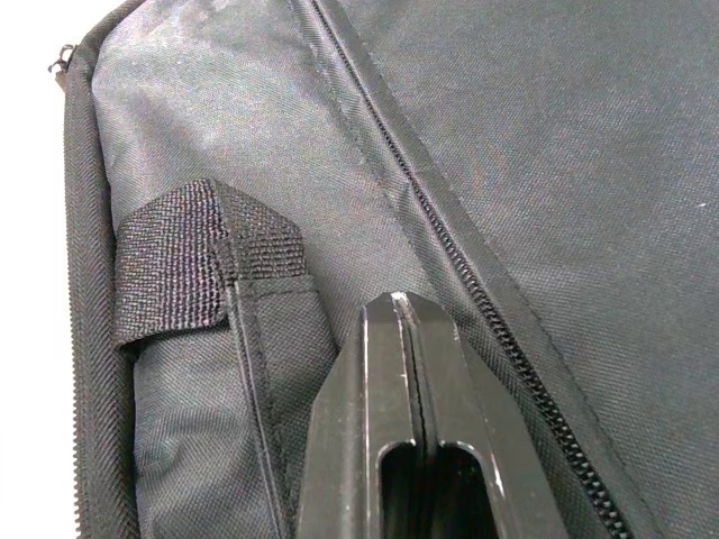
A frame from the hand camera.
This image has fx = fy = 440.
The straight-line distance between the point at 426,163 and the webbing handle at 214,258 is 5.7 cm.
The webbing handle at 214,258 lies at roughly 9.9 cm from the camera.
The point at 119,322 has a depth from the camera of 10.2 cm.
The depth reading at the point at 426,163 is 11.3 cm.
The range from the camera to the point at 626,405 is 8.3 cm.
